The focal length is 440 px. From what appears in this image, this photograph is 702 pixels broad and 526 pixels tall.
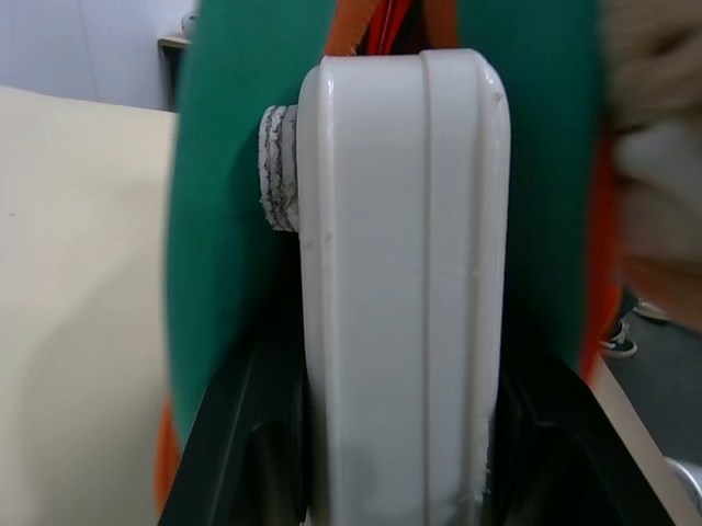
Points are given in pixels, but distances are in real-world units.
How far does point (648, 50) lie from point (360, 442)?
0.248ft

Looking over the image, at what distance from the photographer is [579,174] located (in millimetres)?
73

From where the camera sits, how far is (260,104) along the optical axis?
7.2 cm

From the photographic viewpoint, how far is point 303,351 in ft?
0.218

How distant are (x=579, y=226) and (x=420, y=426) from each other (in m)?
0.044

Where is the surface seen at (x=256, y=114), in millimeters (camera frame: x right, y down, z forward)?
(-16, -25, 72)

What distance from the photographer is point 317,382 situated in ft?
0.203

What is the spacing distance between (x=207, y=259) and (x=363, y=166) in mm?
31

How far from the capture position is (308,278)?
0.063 meters

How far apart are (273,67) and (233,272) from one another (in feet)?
0.116

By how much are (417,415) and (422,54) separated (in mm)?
52

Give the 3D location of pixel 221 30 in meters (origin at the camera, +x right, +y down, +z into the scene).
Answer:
(-0.022, -0.040, 0.073)

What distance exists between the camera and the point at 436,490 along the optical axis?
6.3 centimetres

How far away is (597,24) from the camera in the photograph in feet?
0.227

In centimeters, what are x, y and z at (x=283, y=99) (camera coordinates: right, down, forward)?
(-1.1, -2.8, 7.3)

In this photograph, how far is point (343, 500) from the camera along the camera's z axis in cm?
6.4

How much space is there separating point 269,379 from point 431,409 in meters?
0.023

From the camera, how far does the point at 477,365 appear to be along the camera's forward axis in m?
0.060
